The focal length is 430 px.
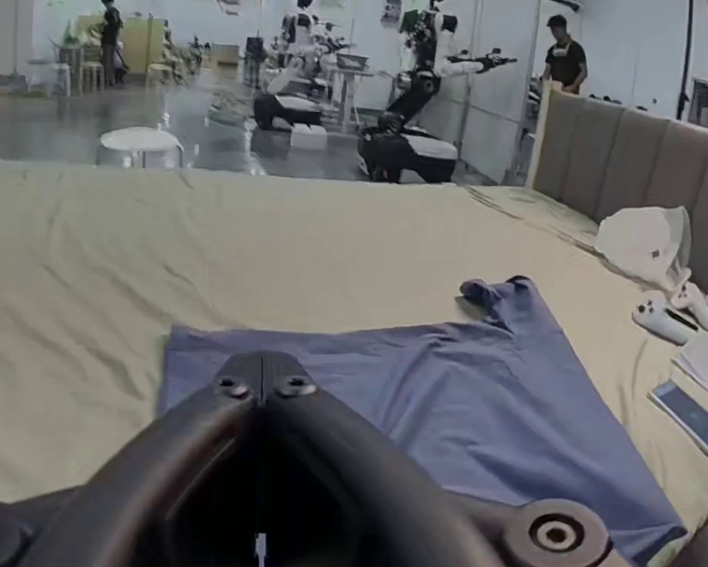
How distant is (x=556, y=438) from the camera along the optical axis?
18.54 inches

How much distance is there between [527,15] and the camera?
253.9 centimetres

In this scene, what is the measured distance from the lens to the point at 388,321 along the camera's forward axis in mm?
635

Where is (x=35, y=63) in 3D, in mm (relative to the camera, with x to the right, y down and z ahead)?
(-4657, -3051, 4456)

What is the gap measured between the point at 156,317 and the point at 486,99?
3.45 meters

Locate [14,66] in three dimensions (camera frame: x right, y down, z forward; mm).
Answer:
(-5242, -3150, 4536)

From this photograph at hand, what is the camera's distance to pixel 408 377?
53.4cm

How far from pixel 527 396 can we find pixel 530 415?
34 mm

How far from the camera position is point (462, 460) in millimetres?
428

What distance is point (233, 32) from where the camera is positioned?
6007 millimetres

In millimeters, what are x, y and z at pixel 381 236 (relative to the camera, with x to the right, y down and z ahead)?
(59, -97, 900)

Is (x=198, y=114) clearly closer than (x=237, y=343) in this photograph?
No

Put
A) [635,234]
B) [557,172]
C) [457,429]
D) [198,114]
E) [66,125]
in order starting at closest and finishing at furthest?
[457,429], [635,234], [557,172], [66,125], [198,114]

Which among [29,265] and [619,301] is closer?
[29,265]

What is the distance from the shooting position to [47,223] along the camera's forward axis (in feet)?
2.16

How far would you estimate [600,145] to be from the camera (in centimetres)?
112.7

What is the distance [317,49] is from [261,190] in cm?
338.7

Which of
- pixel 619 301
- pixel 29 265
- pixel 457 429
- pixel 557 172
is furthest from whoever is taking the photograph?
pixel 557 172

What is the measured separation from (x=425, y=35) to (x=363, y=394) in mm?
2785

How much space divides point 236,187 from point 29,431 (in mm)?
802

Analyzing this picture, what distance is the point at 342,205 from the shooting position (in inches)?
40.49

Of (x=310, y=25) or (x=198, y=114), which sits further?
(x=198, y=114)

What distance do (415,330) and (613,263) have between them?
616mm
